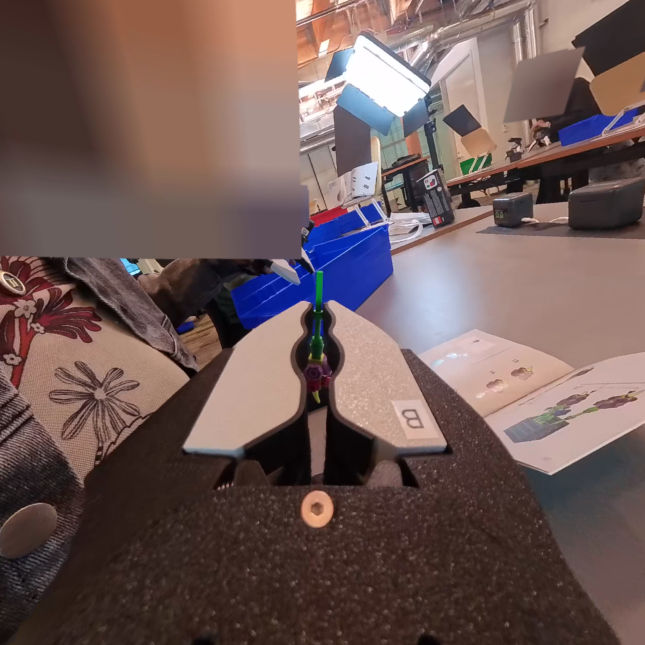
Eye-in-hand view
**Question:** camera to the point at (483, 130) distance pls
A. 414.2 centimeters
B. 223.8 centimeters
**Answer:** B.

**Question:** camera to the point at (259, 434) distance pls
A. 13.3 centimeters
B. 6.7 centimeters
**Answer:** B.

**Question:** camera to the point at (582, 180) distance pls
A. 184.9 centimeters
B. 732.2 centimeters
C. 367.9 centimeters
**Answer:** A.

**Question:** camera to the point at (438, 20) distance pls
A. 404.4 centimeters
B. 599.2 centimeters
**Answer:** A.

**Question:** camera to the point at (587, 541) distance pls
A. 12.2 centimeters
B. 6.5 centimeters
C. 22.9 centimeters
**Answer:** A.

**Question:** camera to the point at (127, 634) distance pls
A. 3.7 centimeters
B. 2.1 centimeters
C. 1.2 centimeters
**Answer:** A.

